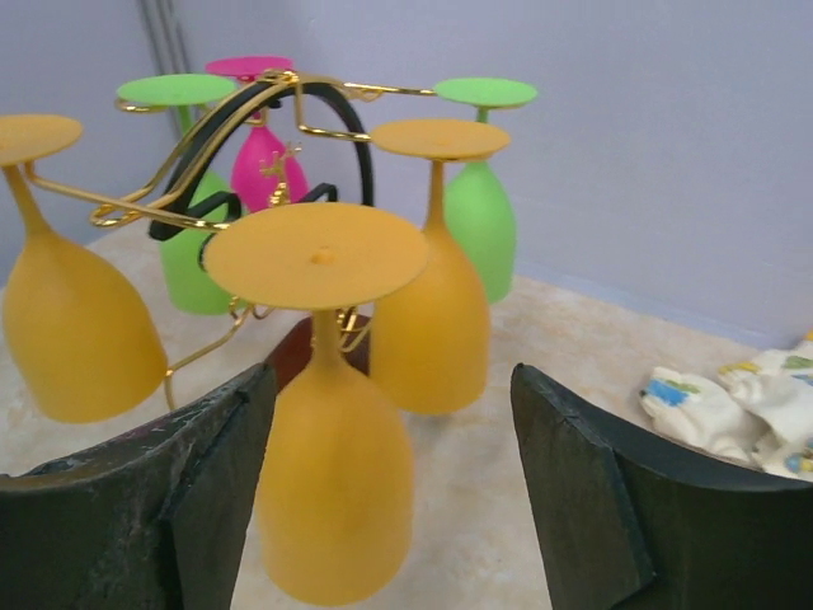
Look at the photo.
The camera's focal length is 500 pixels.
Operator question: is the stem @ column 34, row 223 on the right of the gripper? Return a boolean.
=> False
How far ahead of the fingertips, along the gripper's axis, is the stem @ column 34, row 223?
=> The stem @ column 34, row 223 is 4.9 inches ahead.
